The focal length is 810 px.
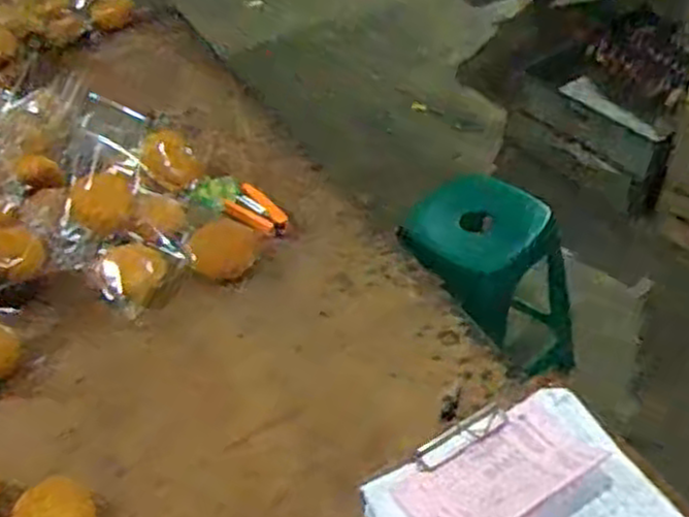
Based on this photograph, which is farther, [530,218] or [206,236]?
[530,218]

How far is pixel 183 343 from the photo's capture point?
91.6cm

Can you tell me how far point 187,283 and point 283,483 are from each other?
294mm

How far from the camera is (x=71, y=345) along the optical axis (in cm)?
92.4

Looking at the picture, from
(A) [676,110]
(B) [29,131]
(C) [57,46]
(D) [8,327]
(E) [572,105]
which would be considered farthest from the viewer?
(E) [572,105]

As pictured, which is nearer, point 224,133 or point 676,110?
point 224,133

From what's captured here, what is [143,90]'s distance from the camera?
4.558 feet

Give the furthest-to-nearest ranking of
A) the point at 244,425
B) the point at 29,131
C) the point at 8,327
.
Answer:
the point at 29,131
the point at 8,327
the point at 244,425

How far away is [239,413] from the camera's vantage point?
835 mm

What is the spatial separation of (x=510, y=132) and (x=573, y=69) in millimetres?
250

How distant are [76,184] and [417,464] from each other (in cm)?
57.8

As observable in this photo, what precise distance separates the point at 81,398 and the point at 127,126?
40.7 cm

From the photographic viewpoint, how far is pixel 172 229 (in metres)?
1.029

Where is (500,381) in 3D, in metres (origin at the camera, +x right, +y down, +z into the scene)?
(0.162, 0.128, 0.836)

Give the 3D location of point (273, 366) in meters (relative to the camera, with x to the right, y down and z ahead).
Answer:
(-0.077, 0.118, 0.878)

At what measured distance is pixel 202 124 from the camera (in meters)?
1.204

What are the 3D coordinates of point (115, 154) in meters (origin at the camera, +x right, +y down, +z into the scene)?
(-0.300, -0.136, 1.068)

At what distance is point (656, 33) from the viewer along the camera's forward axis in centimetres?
231.2

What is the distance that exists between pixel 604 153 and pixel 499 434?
1601mm

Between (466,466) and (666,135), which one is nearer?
(466,466)

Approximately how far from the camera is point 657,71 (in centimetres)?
221.3

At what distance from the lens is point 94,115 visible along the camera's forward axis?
1097 millimetres

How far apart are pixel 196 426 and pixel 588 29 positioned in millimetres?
1908
